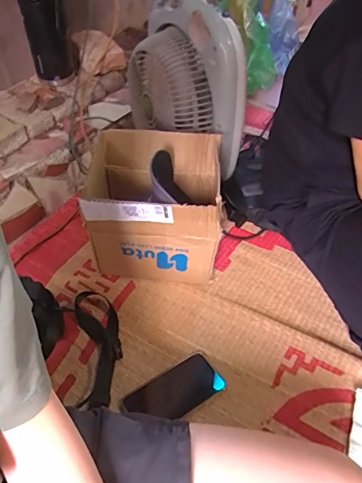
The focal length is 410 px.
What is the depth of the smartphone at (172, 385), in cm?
65.8
